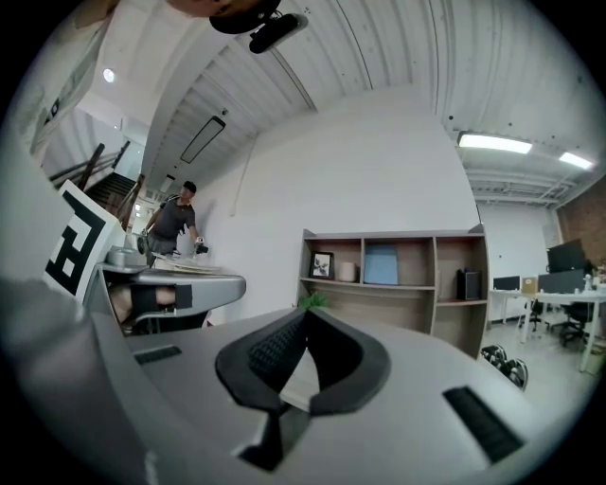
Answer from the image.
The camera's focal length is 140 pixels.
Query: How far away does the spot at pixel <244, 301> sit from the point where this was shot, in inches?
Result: About 43.0 inches.
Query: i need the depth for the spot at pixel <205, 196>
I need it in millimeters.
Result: About 2154 millimeters.
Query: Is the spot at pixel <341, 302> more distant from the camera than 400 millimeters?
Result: Yes.
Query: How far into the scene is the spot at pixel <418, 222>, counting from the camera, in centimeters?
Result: About 62.7 centimeters.
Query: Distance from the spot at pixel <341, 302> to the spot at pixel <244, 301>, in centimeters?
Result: About 82.7 centimeters.
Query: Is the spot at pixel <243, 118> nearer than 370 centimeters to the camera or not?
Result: Yes.
